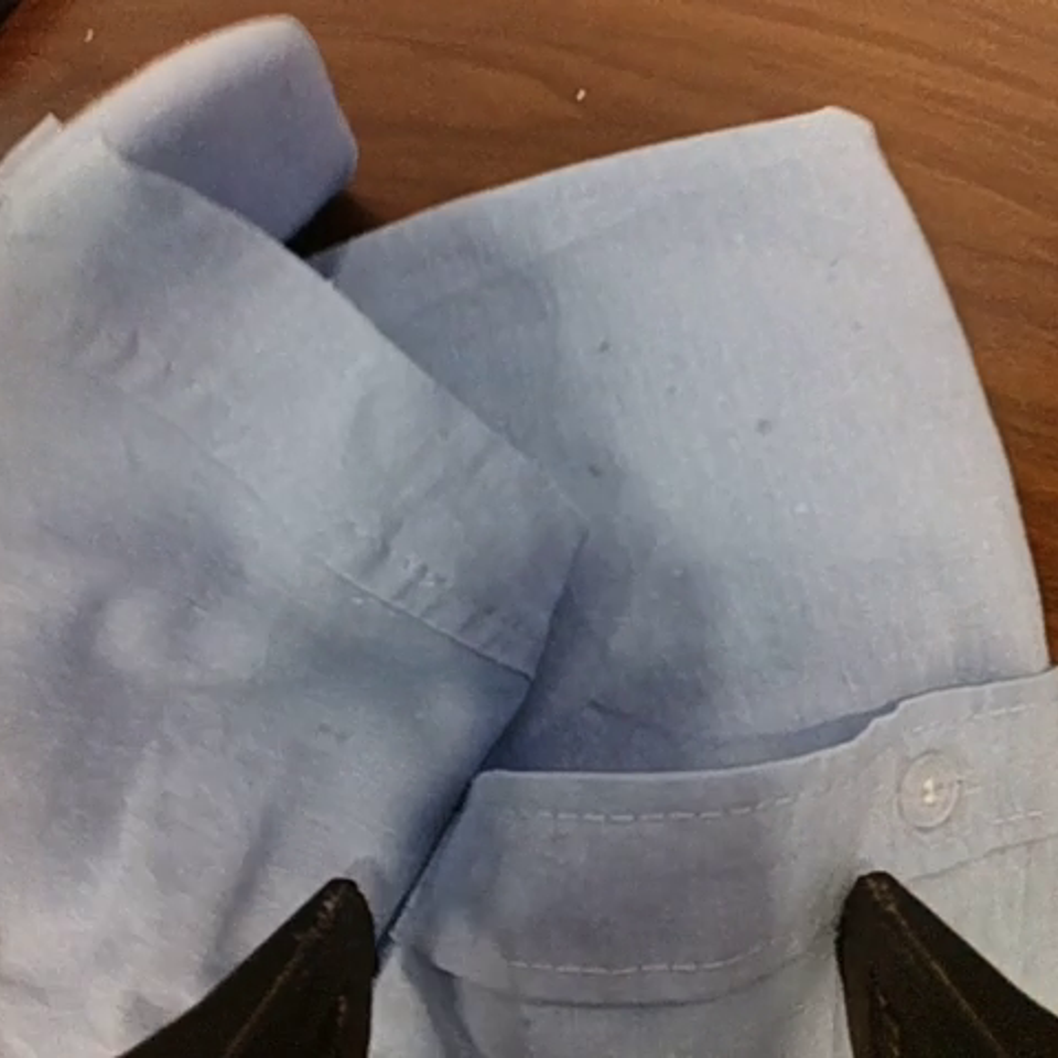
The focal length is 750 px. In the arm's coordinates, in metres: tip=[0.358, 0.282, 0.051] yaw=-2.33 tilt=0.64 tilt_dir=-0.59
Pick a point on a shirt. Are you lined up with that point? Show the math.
Shirt: at (618, 660)
Spot straight below the gripper: (609, 925)
Gap right in the picture ≈ -0.002 m
Gap up in the picture ≈ 0.038 m
Picture right, in the arm's axes = (cos(yaw), sin(yaw)) = (cos(-2.33), sin(-2.33)) = (-0.688, -0.725)
Picture up, in the arm's axes = (-sin(yaw), cos(yaw)) = (0.725, -0.688)
Move = gap right × picture right + gap up × picture up = -0.002 × (-0.688, -0.725) + 0.038 × (0.725, -0.688) = (0.029, -0.025) m
New position = tip + move = (0.358, 0.282) + (0.029, -0.025) = (0.387, 0.257) m
Distance to move = √(0.029² + (-0.025)²) = 0.038 m
Lined up (within 0.02 m)? 0.038 ≥ 0.02, so no
